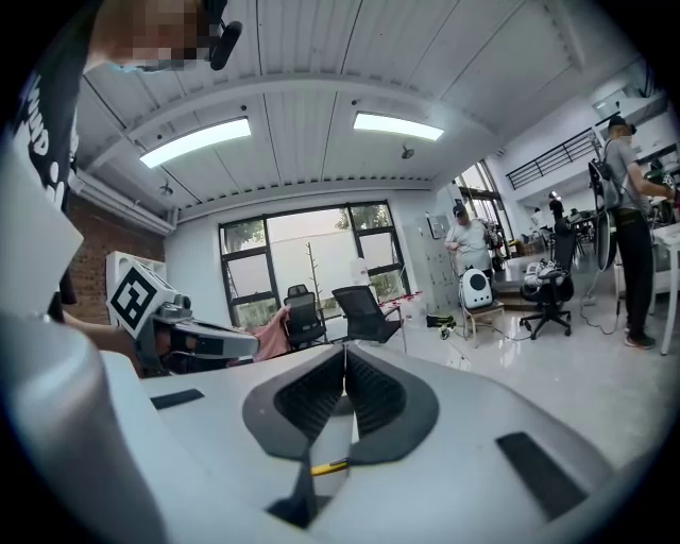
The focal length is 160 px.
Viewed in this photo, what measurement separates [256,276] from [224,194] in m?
1.64

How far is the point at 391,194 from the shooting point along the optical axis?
3.30 meters

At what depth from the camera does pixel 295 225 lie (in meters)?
3.06

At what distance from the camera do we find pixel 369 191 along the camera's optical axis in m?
3.19

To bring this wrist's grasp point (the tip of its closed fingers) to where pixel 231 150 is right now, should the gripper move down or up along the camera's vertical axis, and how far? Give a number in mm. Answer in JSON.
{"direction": "up", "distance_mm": 1569}

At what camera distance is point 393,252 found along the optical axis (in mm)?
3490

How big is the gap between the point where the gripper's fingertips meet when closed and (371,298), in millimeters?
1373

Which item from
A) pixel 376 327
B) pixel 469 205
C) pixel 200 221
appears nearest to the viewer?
pixel 376 327

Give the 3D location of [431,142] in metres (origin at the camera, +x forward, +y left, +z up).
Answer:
(2.094, -1.489, 2.113)

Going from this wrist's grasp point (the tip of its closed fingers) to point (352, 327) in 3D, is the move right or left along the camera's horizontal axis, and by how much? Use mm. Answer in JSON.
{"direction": "right", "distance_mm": 104}

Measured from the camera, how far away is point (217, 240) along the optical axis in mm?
2592

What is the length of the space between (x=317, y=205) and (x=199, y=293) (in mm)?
2830

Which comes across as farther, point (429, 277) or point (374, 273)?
point (374, 273)

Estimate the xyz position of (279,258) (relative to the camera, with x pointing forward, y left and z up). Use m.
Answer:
(2.926, 1.208, 0.180)

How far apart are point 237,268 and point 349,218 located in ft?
8.08

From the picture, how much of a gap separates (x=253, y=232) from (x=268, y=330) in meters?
2.00

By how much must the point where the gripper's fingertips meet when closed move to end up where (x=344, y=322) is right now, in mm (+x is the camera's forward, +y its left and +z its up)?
(2571, -29, -883)

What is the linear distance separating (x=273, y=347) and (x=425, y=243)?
2934 mm

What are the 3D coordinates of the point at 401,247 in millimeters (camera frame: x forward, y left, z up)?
(3401, -1268, 466)

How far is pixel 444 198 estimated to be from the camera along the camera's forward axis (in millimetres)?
3636

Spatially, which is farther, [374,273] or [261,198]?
[374,273]

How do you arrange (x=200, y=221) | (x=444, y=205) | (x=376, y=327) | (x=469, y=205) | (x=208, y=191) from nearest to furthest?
1. (x=376, y=327)
2. (x=208, y=191)
3. (x=200, y=221)
4. (x=444, y=205)
5. (x=469, y=205)

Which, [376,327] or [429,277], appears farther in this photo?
[429,277]

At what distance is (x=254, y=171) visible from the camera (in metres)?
2.08

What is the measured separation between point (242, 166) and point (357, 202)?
2342mm

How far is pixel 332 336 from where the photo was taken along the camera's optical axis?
2.61 meters

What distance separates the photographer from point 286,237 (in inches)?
117.89
